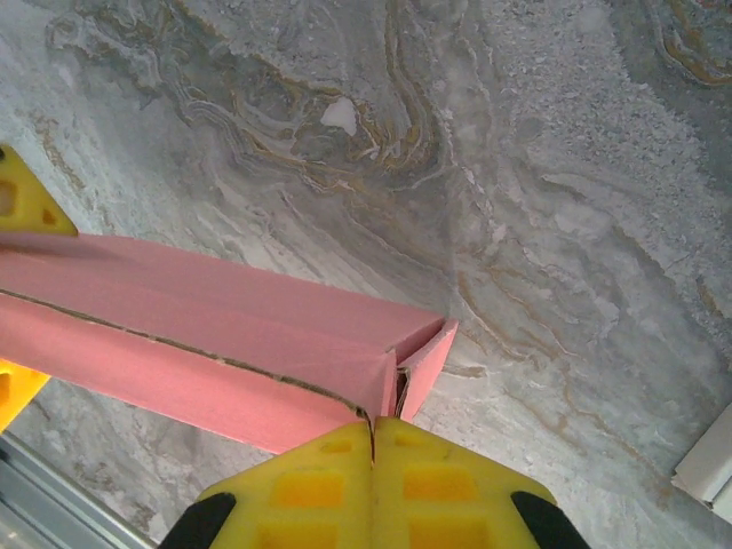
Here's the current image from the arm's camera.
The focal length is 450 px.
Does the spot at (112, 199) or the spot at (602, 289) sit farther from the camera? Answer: The spot at (112, 199).
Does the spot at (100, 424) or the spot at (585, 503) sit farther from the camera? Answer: The spot at (100, 424).
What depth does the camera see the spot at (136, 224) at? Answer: Roughly 28.4 cm.
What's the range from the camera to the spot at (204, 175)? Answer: Roughly 26.8 cm.
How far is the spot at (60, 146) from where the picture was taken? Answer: Roughly 30.0 cm.
